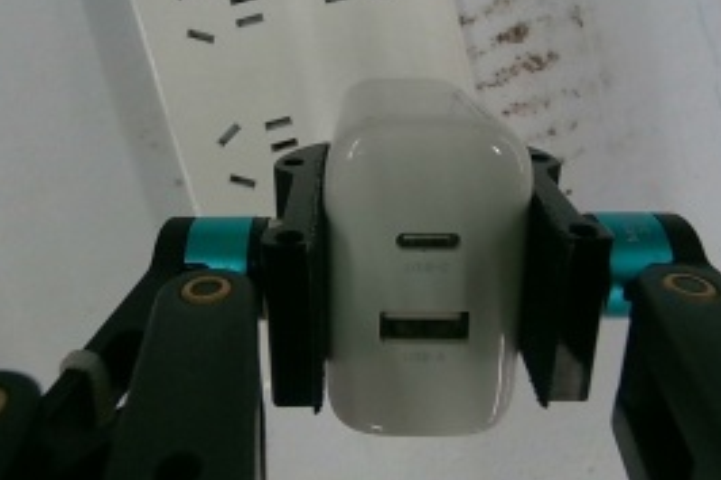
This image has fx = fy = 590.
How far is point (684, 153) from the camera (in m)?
0.194
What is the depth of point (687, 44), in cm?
19.0
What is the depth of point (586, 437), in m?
0.207
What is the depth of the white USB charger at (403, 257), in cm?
8.9
